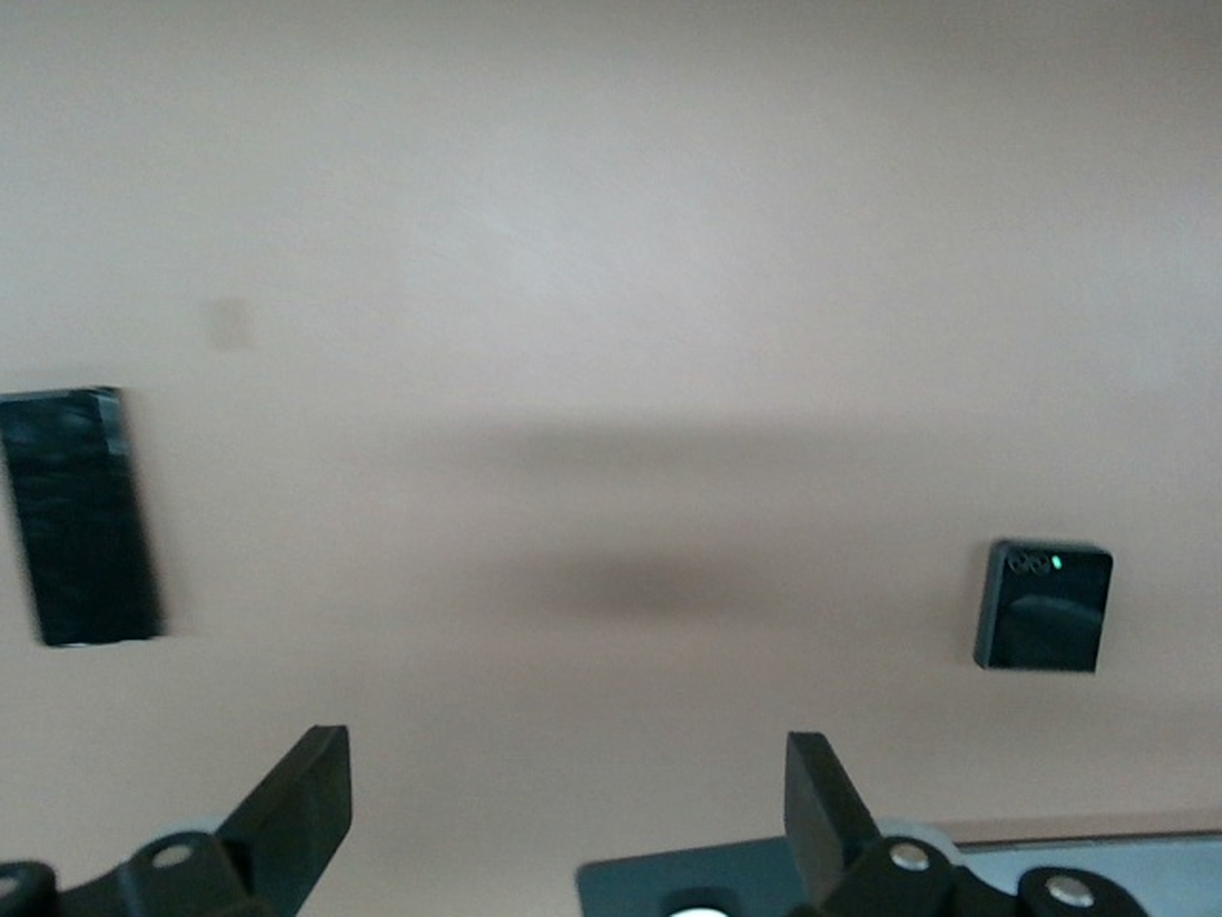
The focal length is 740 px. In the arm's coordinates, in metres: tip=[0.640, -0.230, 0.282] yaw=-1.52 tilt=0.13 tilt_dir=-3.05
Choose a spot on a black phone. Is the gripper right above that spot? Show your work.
Black phone: pixel (65, 440)
Spot straight below the gripper: (596, 467)
Offset right in the picture ≈ -0.314 m
Offset up in the picture ≈ 0.026 m
Picture right, in the arm's axes = (cos(yaw), sin(yaw)) = (cos(-1.52), sin(-1.52)) = (0.051, -0.999)
Picture up, in the arm's axes = (-sin(yaw), cos(yaw)) = (0.999, 0.051)
Move = offset right · picture right + offset up · picture up = -0.314 · (0.051, -0.999) + 0.026 · (0.999, 0.051) = (0.010, 0.315) m
New position = tip + move = (0.640, -0.230) + (0.010, 0.315) = (0.650, 0.085) m
Length of the move = √(0.010² + 0.315²) = 0.315 m
Lined up (within 0.02 m)? 0.315 ≥ 0.02, so no
